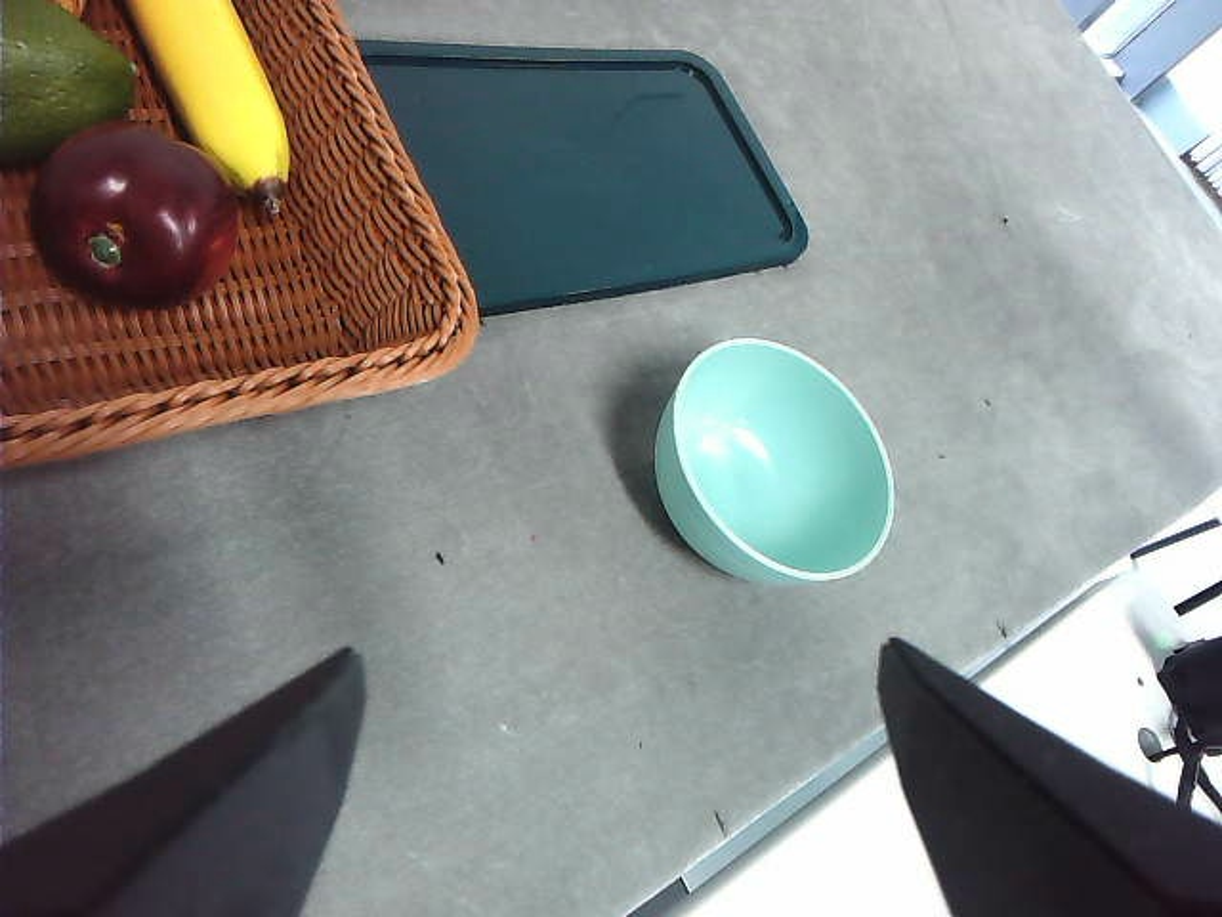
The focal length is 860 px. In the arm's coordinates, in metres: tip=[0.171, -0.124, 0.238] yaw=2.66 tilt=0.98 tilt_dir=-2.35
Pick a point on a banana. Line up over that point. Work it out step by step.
Banana: at (216, 86)
Where the gripper would land: (363, 867)
Gap right in the image: about -0.109 m
Gap up in the image: about 0.266 m
Image right, in the arm's axes = (cos(yaw), sin(yaw)) = (cos(2.66), sin(2.66)) = (-0.886, 0.463)
Image up, in the arm's axes = (-sin(yaw), cos(yaw)) = (-0.463, -0.886)
Move = gap right * image right + gap up * image up = -0.109 * (-0.886, 0.463) + 0.266 * (-0.463, -0.886) = (-0.027, -0.286) m
Target = tip + move = (0.171, -0.124) + (-0.027, -0.286) = (0.144, -0.410) m
Length of the move = sqrt((-0.027)^2 + (-0.286)^2) = 0.287 m
Lined up to begin with (within 0.02 m)? 0.287 >= 0.02, so no
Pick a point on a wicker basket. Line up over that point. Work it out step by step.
Wicker basket: at (365, 287)
Where the gripper would land: (363, 867)
Gap right in the image: about -0.039 m
Gap up in the image: about 0.212 m
Image right, in the arm's axes = (cos(yaw), sin(yaw)) = (cos(2.66), sin(2.66)) = (-0.886, 0.463)
Image up, in the arm's axes = (-sin(yaw), cos(yaw)) = (-0.463, -0.886)
Move = gap right * image right + gap up * image up = -0.039 * (-0.886, 0.463) + 0.212 * (-0.463, -0.886) = (-0.064, -0.206) m
Target = tip + move = (0.171, -0.124) + (-0.064, -0.206) = (0.107, -0.330) m
Length of the move = sqrt((-0.064)^2 + (-0.206)^2) = 0.216 m
Lined up to begin with (within 0.02 m)? 0.216 >= 0.02, so no
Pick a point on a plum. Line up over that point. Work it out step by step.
Plum: at (134, 213)
Where the gripper would land: (363, 867)
Gap right in the image: about -0.116 m
Gap up in the image: about 0.183 m
Image right, in the arm's axes = (cos(yaw), sin(yaw)) = (cos(2.66), sin(2.66)) = (-0.886, 0.463)
Image up, in the arm's axes = (-sin(yaw), cos(yaw)) = (-0.463, -0.886)
Move = gap right * image right + gap up * image up = -0.116 * (-0.886, 0.463) + 0.183 * (-0.463, -0.886) = (0.018, -0.216) m
Target = tip + move = (0.171, -0.124) + (0.018, -0.216) = (0.189, -0.340) m
Length of the move = sqrt(0.018^2 + (-0.216)^2) = 0.217 m
Lined up to begin with (within 0.02 m)? 0.217 >= 0.02, so no
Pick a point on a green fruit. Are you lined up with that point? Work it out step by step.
Green fruit: at (58, 73)
Where the gripper would land: (363, 867)
Gap right in the image: about -0.156 m
Gap up in the image: about 0.238 m
Image right, in the arm's axes = (cos(yaw), sin(yaw)) = (cos(2.66), sin(2.66)) = (-0.886, 0.463)
Image up, in the arm's axes = (-sin(yaw), cos(yaw)) = (-0.463, -0.886)
Move = gap right * image right + gap up * image up = -0.156 * (-0.886, 0.463) + 0.238 * (-0.463, -0.886) = (0.028, -0.283) m
Target = tip + move = (0.171, -0.124) + (0.028, -0.283) = (0.199, -0.407) m
Length of the move = sqrt(0.028^2 + (-0.283)^2) = 0.284 m
Lined up (within 0.02 m)? 0.284 >= 0.02, so no
